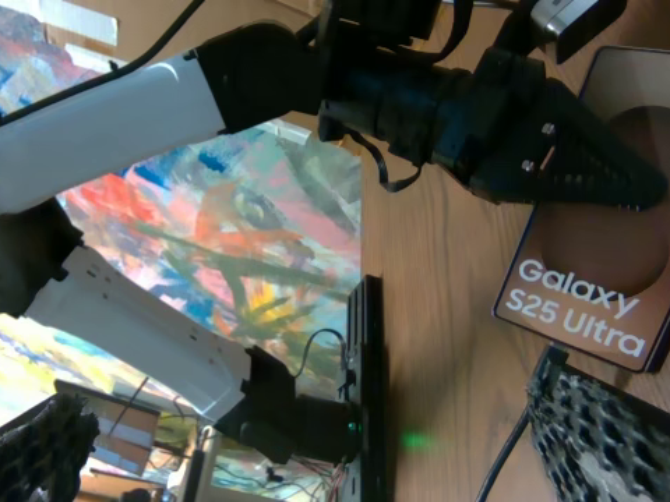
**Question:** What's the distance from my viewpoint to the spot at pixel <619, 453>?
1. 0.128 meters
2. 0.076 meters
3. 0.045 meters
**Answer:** 2.

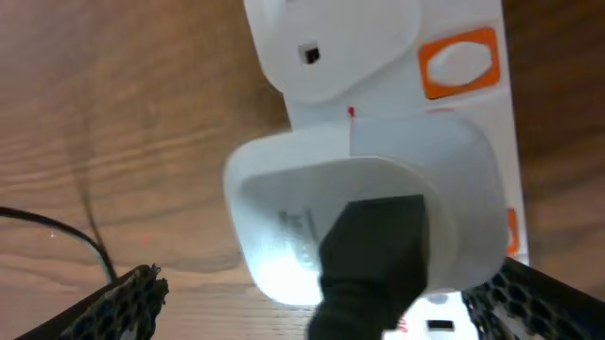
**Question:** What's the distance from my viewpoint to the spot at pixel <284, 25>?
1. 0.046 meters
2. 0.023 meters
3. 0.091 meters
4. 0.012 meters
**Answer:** 3.

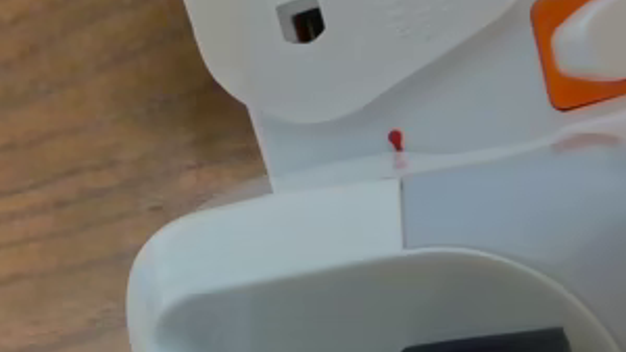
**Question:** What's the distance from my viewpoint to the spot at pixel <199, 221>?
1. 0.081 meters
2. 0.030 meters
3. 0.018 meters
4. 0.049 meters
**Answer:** 1.

